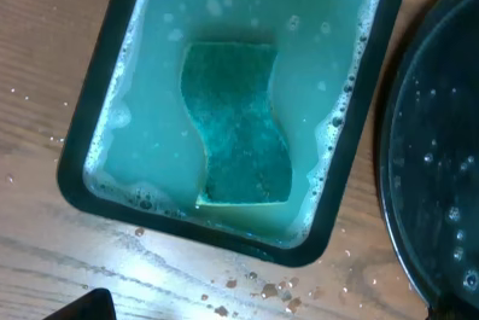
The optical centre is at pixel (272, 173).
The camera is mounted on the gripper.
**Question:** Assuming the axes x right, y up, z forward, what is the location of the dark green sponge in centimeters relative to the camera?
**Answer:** (-3.3, 7.9, 29.6)

